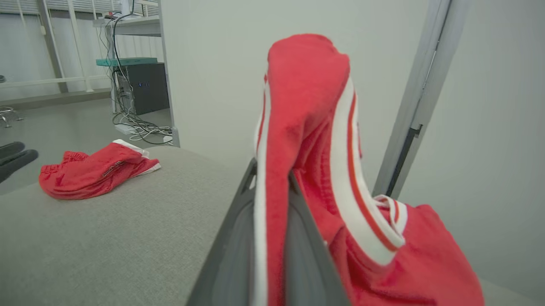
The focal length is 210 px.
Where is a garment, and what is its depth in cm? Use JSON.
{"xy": [86, 175], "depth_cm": 37.6}
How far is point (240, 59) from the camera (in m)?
0.708
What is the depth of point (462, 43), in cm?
38.8
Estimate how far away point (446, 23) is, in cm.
39.8
